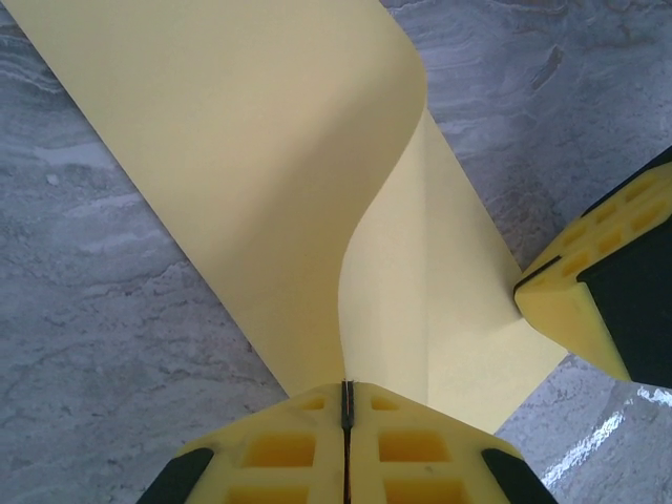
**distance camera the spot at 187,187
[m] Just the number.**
0.116

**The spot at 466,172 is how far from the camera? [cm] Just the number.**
14.9

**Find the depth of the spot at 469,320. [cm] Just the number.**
14.6

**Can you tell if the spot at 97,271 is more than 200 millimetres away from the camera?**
no

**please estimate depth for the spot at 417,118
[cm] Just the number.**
14.3

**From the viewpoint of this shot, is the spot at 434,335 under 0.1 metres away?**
no

